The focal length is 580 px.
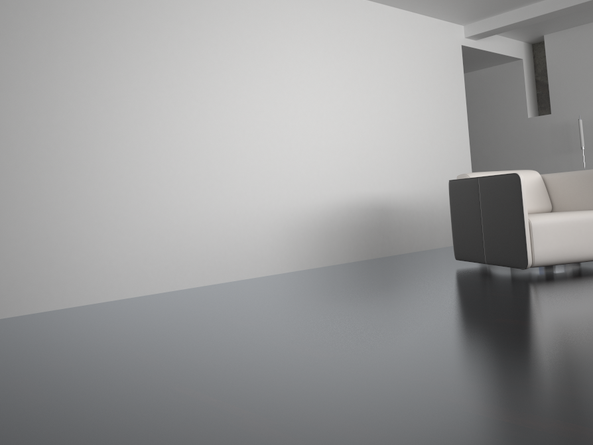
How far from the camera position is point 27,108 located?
353 cm

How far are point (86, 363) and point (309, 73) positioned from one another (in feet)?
11.2

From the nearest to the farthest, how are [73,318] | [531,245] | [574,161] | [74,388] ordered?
[74,388] → [73,318] → [531,245] → [574,161]

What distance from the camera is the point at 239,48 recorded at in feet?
14.9

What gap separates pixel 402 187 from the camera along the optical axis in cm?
578

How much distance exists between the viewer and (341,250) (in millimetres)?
5217

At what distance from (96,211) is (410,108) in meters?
3.41

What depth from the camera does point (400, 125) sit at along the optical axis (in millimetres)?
5797

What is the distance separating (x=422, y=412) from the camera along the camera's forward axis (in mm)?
1535

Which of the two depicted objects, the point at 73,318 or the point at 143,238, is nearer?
the point at 73,318

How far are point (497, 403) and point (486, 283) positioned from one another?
6.89 feet

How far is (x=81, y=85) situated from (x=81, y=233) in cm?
95

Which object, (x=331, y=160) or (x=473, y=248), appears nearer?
(x=473, y=248)

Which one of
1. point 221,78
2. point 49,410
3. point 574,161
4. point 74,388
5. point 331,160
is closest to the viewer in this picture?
point 49,410

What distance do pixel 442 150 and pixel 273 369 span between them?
470cm

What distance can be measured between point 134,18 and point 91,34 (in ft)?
1.16

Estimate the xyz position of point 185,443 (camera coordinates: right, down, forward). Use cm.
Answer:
(-26, 52, 145)

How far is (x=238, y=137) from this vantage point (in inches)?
178

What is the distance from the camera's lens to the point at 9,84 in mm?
3467

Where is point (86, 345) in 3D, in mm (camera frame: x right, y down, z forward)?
(-903, 523, 2600)

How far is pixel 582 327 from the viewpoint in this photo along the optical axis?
7.56 feet

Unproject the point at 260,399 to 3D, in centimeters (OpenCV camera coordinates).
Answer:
(-10, 50, 172)

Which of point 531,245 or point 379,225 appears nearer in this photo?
point 531,245
